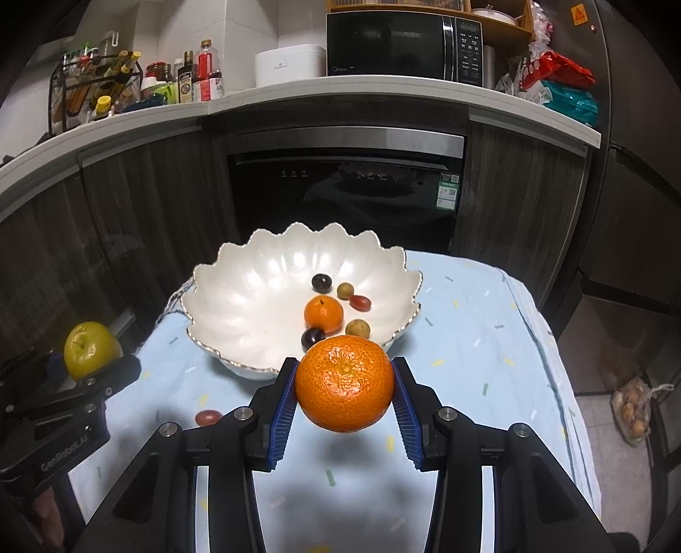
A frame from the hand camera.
- If I drew a straight line from the built-in dishwasher @ x=340, y=187 to the bowl @ x=238, y=297, how long would it be (meters)? Round it. Digits only.
= 0.37
- Find the real distance, not the image one, between the surface at x=384, y=105 and the red fruit @ x=207, y=417. In meters, please. Round it. Digits only.
= 0.60
- Is the bowl @ x=238, y=297 more remote from the camera than the red fruit @ x=207, y=417? Answer yes or no.
= Yes
- Need to know the nearer one: the built-in dishwasher @ x=340, y=187 or the light blue cloth @ x=476, y=332.
= light blue cloth
- In three-dimensional space, how far apart are the orange mandarin @ x=344, y=383 and the light blue cloth @ x=476, y=332 (meters)? Round it. Digits only.
= 0.27
